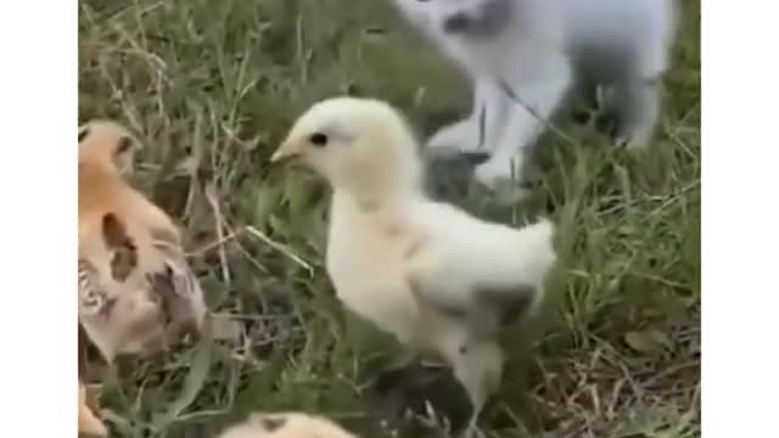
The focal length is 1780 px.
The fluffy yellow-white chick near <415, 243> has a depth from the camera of 59.1 centimetres.
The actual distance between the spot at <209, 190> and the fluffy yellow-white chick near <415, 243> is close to 7.1 centimetres.
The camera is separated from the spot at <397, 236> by 59.2 centimetres.
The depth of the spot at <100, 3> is 60.1 centimetres.
